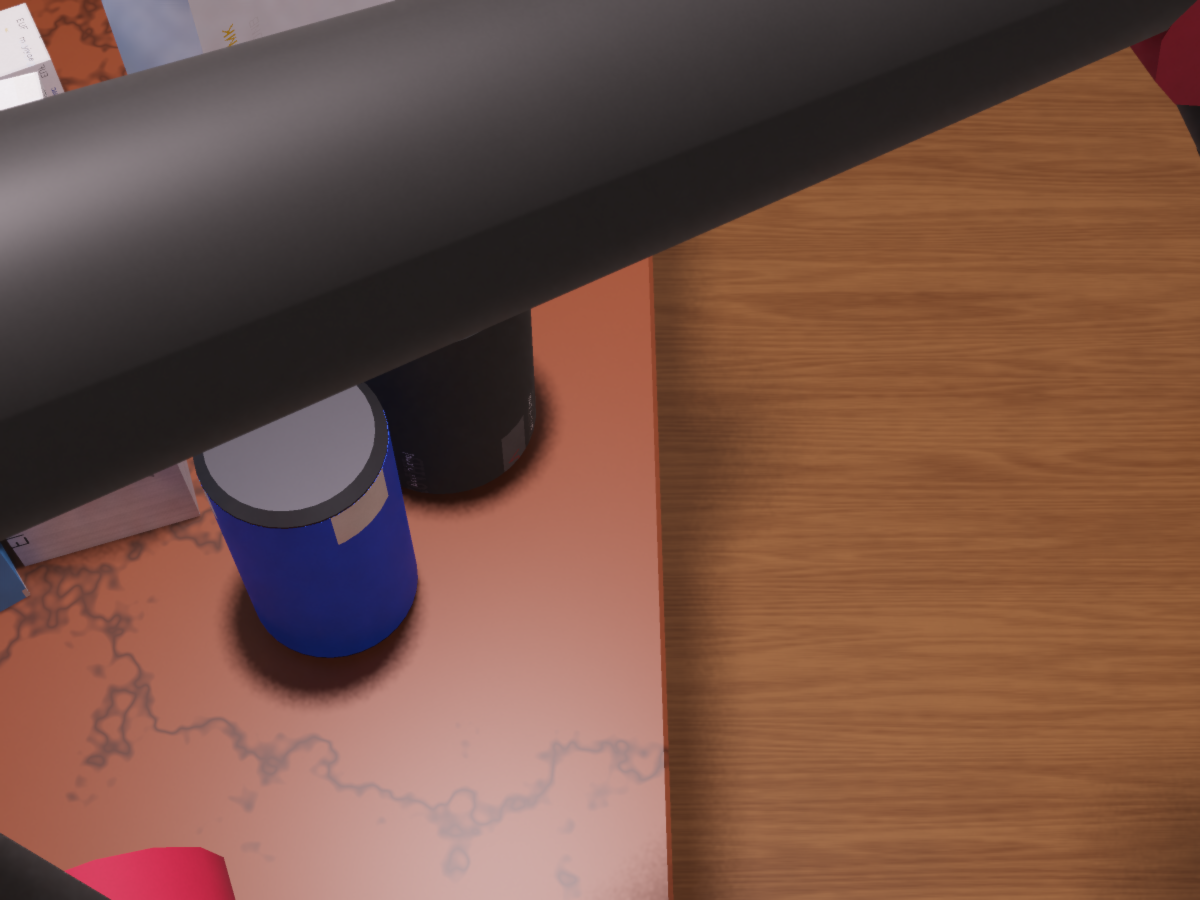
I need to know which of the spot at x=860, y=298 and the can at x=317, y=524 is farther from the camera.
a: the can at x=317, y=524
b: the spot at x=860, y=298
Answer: b: the spot at x=860, y=298
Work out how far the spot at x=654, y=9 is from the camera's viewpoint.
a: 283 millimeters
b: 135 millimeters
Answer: a: 283 millimeters
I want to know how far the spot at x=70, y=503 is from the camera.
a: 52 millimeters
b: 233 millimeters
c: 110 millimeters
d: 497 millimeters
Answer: b: 233 millimeters
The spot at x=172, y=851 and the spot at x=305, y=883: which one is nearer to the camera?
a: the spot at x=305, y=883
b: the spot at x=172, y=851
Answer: b: the spot at x=172, y=851
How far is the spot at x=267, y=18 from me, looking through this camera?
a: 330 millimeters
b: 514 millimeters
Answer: b: 514 millimeters
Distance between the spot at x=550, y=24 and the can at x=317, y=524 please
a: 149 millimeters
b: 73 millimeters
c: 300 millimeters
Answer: c: 300 millimeters
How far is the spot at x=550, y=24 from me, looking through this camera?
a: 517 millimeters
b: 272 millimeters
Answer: b: 272 millimeters
